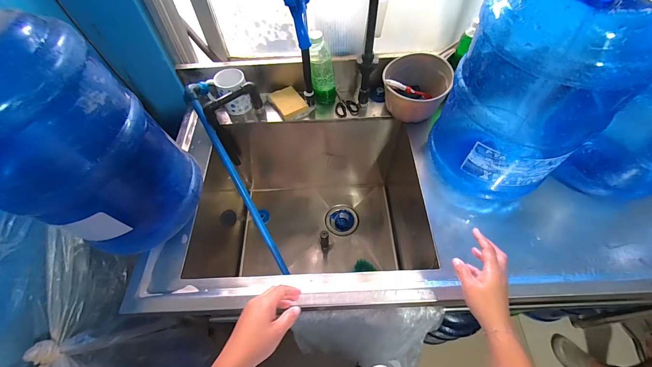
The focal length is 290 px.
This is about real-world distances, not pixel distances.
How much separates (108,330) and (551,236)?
3.213 feet

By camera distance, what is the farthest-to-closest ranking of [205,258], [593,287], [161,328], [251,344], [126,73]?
[205,258] > [126,73] > [161,328] > [593,287] > [251,344]

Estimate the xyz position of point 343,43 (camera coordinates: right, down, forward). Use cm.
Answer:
(4.7, -37.1, 75.6)

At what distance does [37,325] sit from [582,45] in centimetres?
103.5

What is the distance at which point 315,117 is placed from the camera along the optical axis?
859mm

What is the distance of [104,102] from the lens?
1.366ft

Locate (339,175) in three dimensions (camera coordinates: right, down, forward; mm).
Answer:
(51, -29, 1096)

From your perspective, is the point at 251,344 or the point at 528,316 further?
the point at 528,316

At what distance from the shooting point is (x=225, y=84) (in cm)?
75.8

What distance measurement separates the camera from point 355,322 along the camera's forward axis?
807mm

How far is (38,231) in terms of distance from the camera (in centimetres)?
54.5

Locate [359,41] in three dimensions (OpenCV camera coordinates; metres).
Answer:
(0.090, -0.380, 0.768)

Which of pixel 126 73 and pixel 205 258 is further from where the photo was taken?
pixel 205 258

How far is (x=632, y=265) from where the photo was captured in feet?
1.838

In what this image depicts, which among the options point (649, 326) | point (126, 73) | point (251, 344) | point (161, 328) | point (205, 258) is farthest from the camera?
point (649, 326)

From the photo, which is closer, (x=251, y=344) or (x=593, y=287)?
(x=251, y=344)

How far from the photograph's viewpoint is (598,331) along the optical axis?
1.176 meters

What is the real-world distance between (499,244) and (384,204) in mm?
438

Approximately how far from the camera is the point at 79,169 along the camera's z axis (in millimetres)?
420

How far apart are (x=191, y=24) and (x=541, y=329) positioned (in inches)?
70.36

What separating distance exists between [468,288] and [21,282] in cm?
80.2

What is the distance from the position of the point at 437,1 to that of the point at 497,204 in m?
0.560

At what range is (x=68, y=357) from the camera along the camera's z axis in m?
0.553
